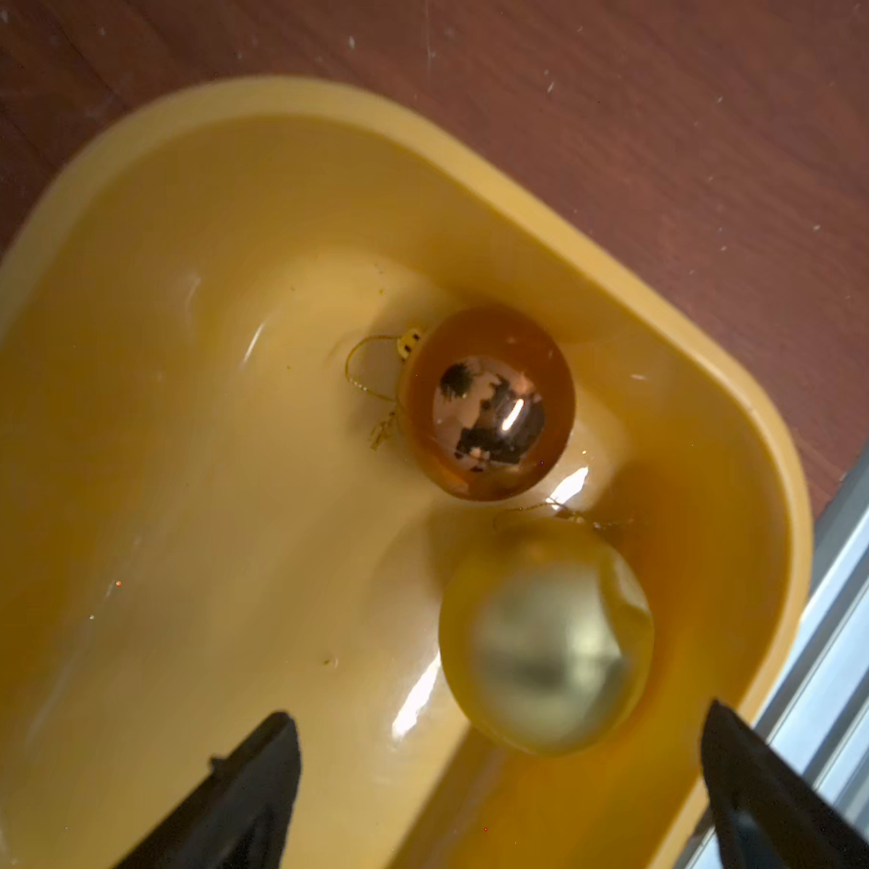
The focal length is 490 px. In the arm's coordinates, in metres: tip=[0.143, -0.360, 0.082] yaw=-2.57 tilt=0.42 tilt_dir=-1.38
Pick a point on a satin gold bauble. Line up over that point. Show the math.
Satin gold bauble: pixel (544, 607)
Where the gripper would land: (486, 659)
Gap right in the image ≈ 0.014 m
Gap up in the image ≈ 0.012 m
Image right, in the arm's axes = (cos(yaw), sin(yaw)) = (cos(-2.57), sin(-2.57)) = (-0.841, -0.541)
Image up, in the arm's axes = (-sin(yaw), cos(yaw)) = (0.541, -0.841)
Move = gap right × image right + gap up × image up = 0.014 × (-0.841, -0.541) + 0.012 × (0.541, -0.841) = (-0.005, -0.018) m
Target = tip + move = (0.143, -0.360) + (-0.005, -0.018) = (0.138, -0.378) m
Distance to move = √((-0.005)² + (-0.018)²) = 0.019 m
Lined up already (within 0.02 m)? 0.019 < 0.02, so yes
